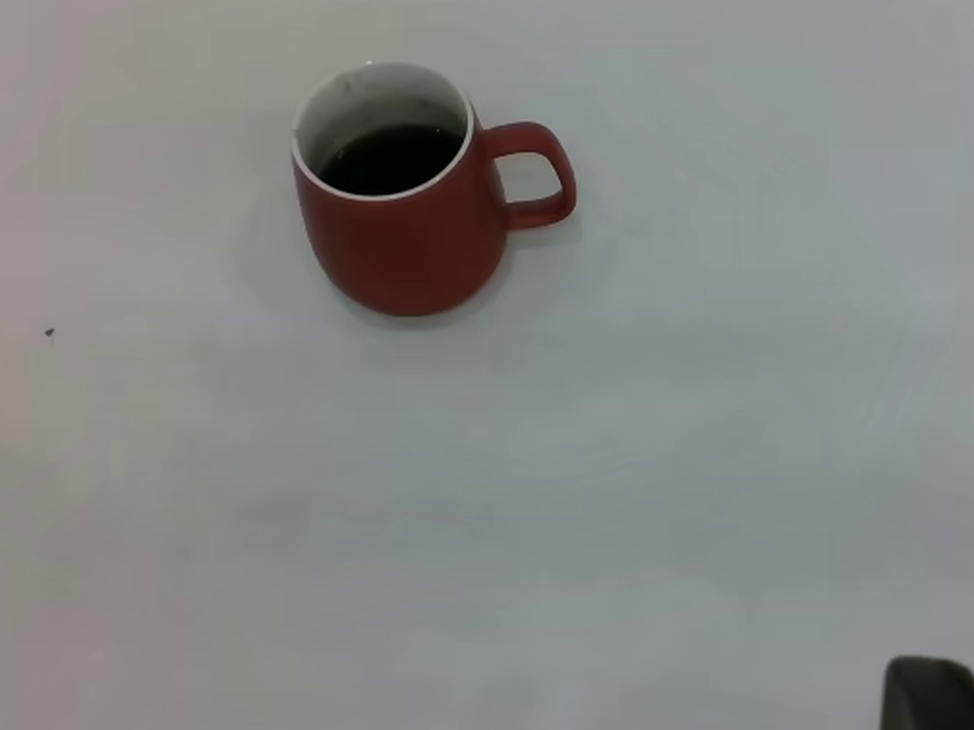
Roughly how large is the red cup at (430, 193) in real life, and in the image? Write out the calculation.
Real size ≈ 11.1 cm
Edge pixels: (334, 78), (494, 269)
Apparent size = √((494 - 334)² + (269 - 78)²) = 249 px
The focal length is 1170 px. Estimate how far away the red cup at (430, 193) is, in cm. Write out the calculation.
Depth = focal length × real size / apparent size = 1170 × 11.1 / 249 = 52.2 cm
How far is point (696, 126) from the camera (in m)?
0.629
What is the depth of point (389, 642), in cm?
49.3
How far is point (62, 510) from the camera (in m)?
0.526
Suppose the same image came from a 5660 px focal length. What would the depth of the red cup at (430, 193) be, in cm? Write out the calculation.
Depth = focal length × real size / apparent size = 5660 × 11.1 / 249 = 252.3 cm
